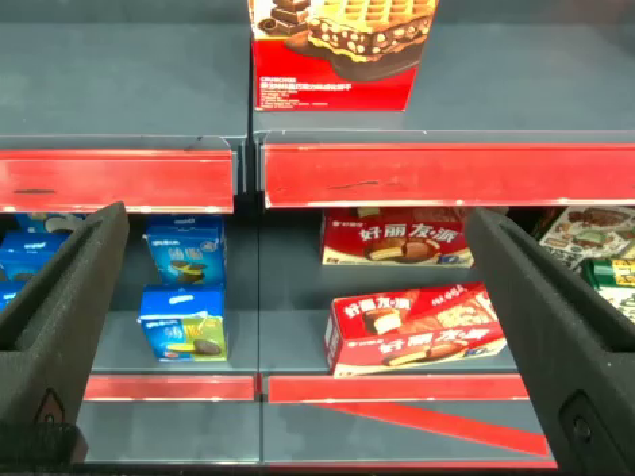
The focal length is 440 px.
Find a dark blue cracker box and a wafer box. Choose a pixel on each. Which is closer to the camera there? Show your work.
Dark blue cracker box: pixel (181, 314), depth ≈ 46.6 cm
Wafer box: pixel (341, 37), depth ≈ 22.8 cm
Depths: 22.8 < 46.6
Closer: wafer box
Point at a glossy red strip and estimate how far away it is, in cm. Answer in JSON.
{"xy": [451, 426], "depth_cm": 85.0}
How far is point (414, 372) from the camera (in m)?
0.551
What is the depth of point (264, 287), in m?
0.625
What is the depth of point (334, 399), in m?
0.566
